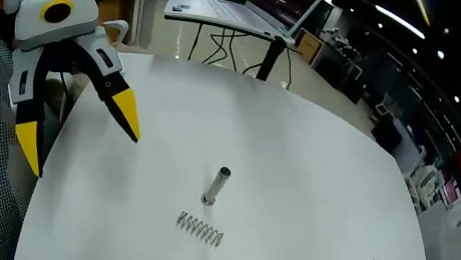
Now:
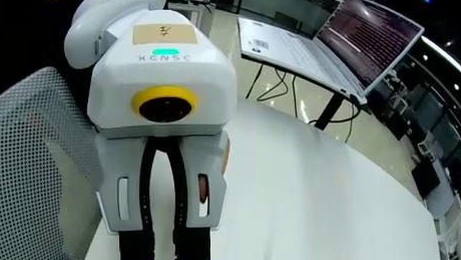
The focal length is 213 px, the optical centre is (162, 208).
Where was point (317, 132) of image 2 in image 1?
[252, 79]
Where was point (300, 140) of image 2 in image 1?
[233, 84]
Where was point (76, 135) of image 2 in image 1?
hidden
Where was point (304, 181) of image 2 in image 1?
[238, 114]
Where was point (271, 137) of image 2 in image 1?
[202, 83]
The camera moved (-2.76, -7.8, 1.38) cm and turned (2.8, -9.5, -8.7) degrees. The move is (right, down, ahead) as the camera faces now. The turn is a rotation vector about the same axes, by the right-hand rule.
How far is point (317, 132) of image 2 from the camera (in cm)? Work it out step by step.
Match in image 1: (252, 79)
Lens distortion: too large to triangulate
Depth by eye ≈ 37.6 cm
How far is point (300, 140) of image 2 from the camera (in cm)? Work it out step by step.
Match in image 1: (233, 84)
Lens distortion: too large to triangulate
Depth by eye ≈ 35.2 cm
